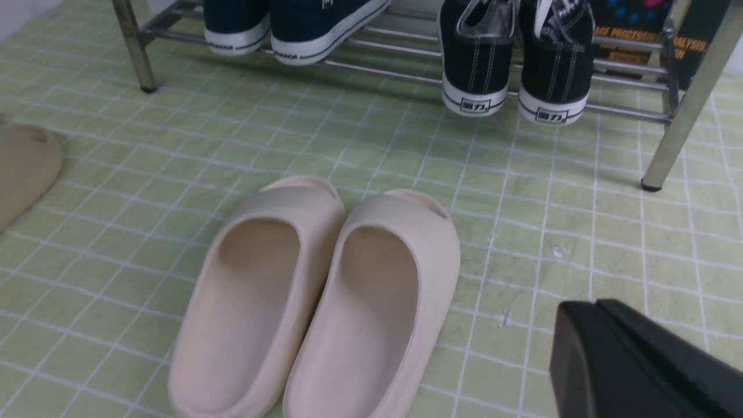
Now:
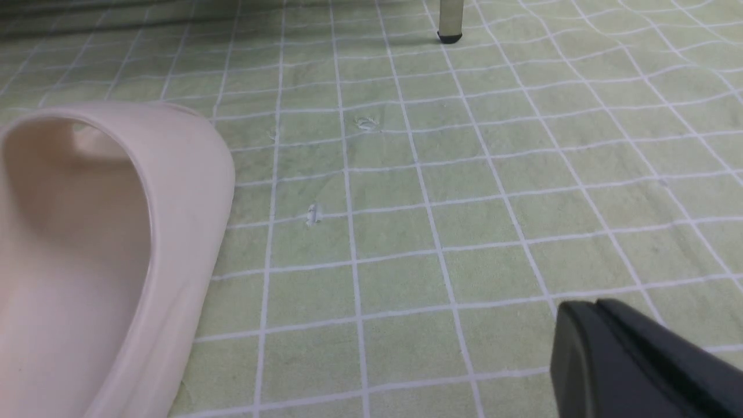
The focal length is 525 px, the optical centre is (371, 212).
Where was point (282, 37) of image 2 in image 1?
[513, 143]
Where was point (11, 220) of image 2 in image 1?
[338, 276]
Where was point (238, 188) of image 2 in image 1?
[459, 277]
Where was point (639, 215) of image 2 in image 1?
out of view
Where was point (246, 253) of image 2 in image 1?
[456, 332]
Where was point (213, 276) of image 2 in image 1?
[435, 343]
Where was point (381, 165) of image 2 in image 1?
[562, 294]
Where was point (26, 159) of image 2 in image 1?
[355, 243]
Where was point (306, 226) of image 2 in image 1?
[498, 326]
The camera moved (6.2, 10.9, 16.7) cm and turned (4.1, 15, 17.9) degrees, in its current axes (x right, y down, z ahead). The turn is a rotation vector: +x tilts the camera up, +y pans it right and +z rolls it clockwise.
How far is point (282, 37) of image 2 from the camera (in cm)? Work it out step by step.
Match in image 1: (513, 143)
Lens distortion: small
Without the rotation = (513, 143) rotated by (-4.1, -15, -17.9) degrees = (353, 164)
Shift in y = 164 - 37 = 127 px
Pixels from centre = 164 - 212 = -48 px
Depth = (focal length * move down - pixels from centre * move ahead) / shift = (525 * 10.9 - (-48) * 16.7) / 127 = (5722.5 - (-801.6)) / 127 = 6524.1 / 127 = 51.4 cm
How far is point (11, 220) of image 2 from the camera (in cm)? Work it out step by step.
Match in image 1: (338, 276)
Lens distortion: small
Without the rotation = (338, 276) rotated by (-4.1, -15, -17.9) degrees = (225, 348)
Shift in x = 225 - 11 = 214 px
Pixels from centre = 225 - 371 = -146 px
Depth = (focal length * move right - pixels from centre * move ahead) / shift = (525 * 6.2 - (-146) * 16.7) / 214 = (3255 - (-2438.2)) / 214 = 5693.2 / 214 = 26.6 cm
